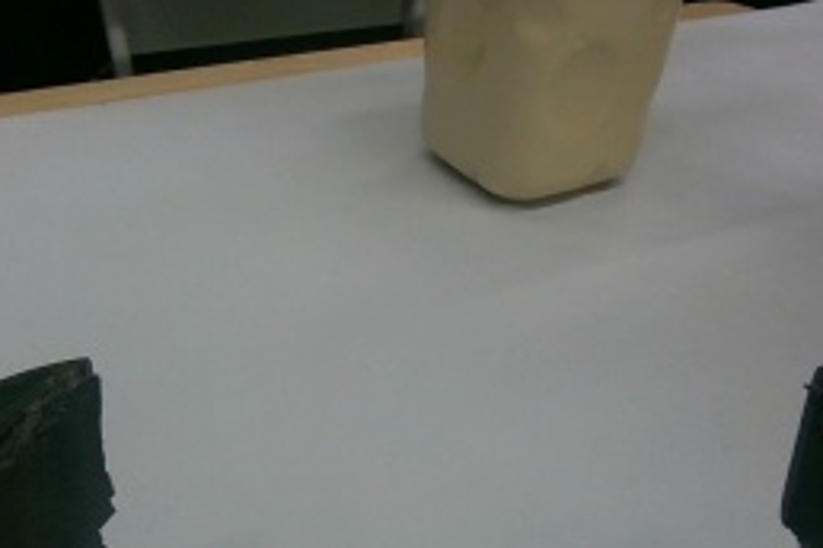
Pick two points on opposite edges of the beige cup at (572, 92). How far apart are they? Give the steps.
Actual size: about 9.7 cm
Endpoints: (425, 92), (655, 92)
Apparent size = 655 - 425 = 230 px
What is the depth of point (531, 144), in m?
0.278
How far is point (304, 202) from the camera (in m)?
0.300
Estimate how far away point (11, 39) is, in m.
1.395
